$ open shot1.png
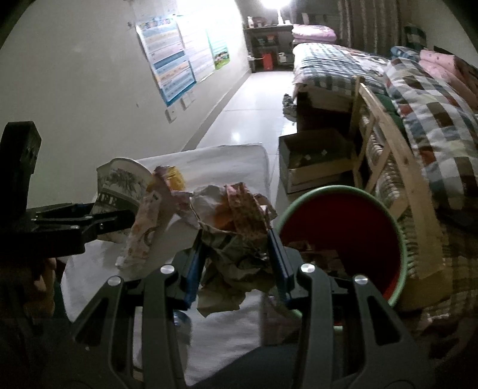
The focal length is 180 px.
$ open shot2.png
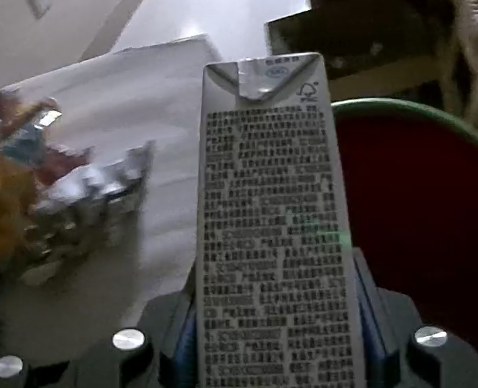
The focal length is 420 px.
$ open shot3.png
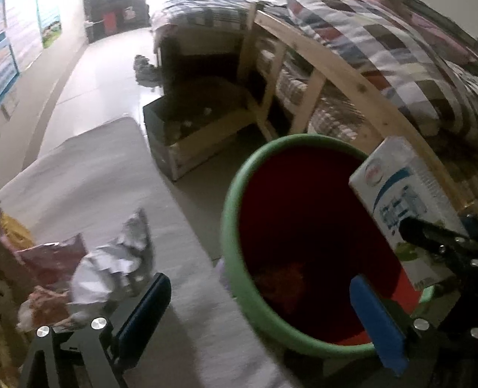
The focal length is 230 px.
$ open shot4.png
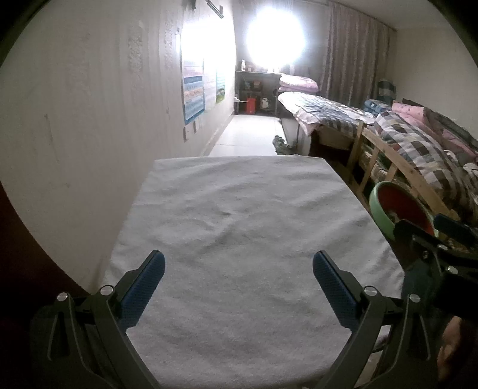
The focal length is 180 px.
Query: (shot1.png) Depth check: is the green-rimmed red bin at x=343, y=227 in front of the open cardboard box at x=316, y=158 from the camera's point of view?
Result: Yes
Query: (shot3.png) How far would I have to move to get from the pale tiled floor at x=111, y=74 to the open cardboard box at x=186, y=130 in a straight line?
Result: It comes to 41.3 in.
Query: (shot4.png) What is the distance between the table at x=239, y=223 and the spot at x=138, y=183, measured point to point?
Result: ~19.1 in
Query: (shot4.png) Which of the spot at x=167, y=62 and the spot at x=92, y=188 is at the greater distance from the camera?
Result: I think the spot at x=167, y=62.
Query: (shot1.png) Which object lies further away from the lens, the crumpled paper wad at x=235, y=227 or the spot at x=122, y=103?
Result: I'd go with the spot at x=122, y=103.
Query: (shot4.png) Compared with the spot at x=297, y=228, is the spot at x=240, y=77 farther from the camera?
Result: Yes
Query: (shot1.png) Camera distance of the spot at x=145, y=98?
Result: It's 31.1 in away.
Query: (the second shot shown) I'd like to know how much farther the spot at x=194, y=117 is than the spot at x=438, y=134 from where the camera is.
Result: Around 3.6 in, I think.
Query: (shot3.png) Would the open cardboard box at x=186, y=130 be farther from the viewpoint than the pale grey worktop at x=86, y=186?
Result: Yes
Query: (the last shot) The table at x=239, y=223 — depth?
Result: It's 13.0 in away.
